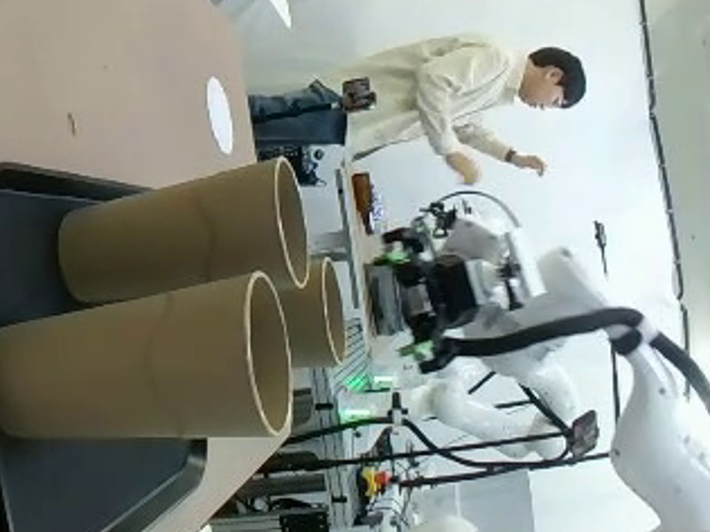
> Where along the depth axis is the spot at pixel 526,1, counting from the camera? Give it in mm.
3475 millimetres
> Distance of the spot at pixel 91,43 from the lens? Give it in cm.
63.8 centimetres
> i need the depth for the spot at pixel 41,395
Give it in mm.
398 millimetres
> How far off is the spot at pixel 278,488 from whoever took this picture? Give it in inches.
99.7 inches
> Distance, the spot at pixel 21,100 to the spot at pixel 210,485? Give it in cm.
42.5 centimetres
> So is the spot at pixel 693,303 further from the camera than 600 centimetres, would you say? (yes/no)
no
